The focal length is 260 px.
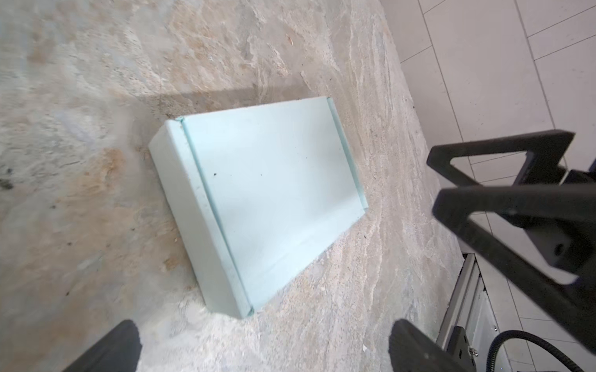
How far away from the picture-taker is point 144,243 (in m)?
0.139

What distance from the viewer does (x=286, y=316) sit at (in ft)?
0.675

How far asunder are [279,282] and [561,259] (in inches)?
6.38

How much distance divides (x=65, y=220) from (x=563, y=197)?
21.9 cm

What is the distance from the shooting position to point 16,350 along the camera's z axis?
9.4 centimetres

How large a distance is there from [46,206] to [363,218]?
28.6cm

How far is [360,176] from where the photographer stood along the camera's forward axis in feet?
1.101

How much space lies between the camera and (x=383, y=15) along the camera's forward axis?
531mm

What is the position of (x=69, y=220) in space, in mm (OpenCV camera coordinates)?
(-112, 16, 115)

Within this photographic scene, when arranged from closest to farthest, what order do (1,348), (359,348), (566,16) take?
(1,348) < (359,348) < (566,16)

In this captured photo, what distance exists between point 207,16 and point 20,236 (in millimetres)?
188

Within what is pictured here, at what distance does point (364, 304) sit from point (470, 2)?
0.544m

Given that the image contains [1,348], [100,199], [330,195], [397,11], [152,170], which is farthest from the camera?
[397,11]

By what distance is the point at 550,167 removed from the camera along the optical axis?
0.202 meters

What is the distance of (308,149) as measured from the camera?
0.660ft

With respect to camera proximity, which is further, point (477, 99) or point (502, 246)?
point (477, 99)

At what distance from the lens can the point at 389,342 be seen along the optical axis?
0.339 ft

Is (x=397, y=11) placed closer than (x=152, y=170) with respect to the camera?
No

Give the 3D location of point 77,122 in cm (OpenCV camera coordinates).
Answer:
(-11.7, -3.2, 12.5)

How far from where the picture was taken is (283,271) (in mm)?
159

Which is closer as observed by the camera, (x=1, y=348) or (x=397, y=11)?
(x=1, y=348)

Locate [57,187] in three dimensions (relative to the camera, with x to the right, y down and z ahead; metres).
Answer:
(-0.117, 0.001, 0.113)

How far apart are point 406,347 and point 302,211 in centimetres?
10.3
